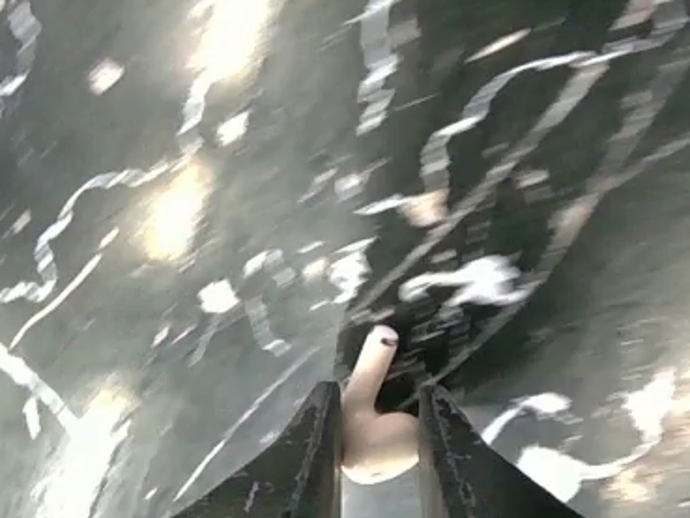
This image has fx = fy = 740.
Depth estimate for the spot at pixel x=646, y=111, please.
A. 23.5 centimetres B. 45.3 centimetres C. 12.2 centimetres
C
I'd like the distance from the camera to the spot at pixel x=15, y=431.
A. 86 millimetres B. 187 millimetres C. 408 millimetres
B
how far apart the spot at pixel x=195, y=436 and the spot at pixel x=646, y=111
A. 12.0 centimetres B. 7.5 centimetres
A
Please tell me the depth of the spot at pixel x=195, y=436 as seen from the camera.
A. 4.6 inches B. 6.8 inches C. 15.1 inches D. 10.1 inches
B
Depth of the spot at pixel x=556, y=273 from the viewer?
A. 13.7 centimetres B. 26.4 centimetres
A
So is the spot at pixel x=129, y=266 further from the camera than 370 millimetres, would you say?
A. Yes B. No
B
